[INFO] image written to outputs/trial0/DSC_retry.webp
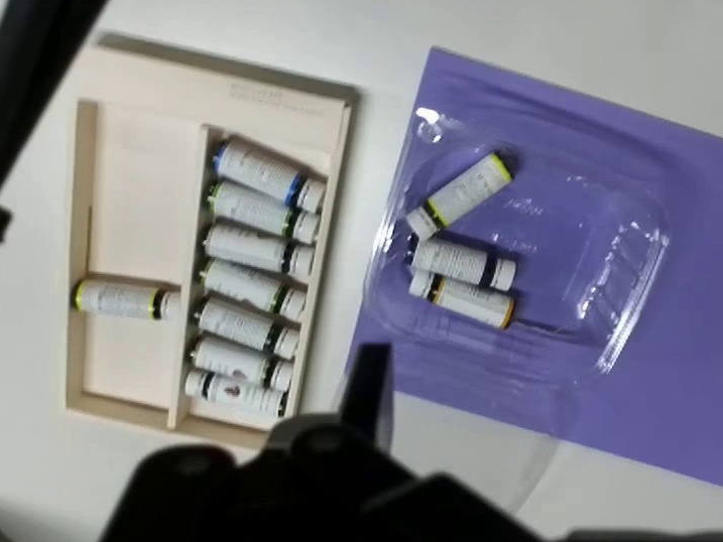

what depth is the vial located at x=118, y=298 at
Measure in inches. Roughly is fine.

23

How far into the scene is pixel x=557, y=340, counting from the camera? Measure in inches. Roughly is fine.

22

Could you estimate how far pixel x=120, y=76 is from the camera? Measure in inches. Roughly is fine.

20

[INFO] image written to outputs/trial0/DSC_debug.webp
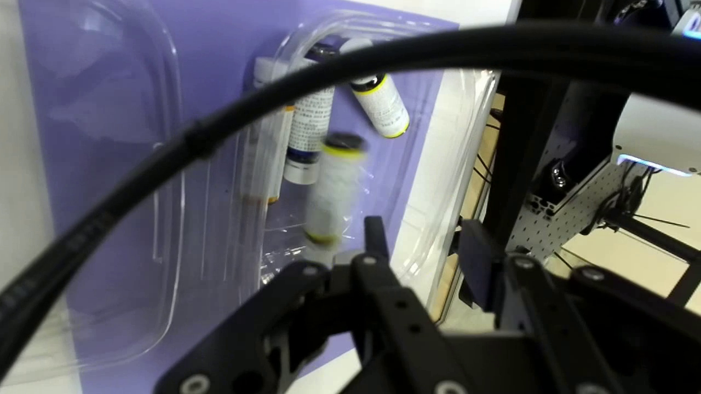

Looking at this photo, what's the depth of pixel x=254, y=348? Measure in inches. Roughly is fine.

3

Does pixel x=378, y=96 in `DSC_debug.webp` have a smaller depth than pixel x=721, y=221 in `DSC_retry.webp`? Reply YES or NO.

YES.

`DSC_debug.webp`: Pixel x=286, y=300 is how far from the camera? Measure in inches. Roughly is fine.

4

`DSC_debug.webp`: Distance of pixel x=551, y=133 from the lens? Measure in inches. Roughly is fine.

17

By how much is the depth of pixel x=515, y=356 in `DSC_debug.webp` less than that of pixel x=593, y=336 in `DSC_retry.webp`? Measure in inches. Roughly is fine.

18

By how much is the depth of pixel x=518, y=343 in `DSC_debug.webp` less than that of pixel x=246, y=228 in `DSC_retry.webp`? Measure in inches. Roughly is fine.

18

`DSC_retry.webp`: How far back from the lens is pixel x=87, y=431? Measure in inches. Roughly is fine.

26

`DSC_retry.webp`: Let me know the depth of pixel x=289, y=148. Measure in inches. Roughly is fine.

21

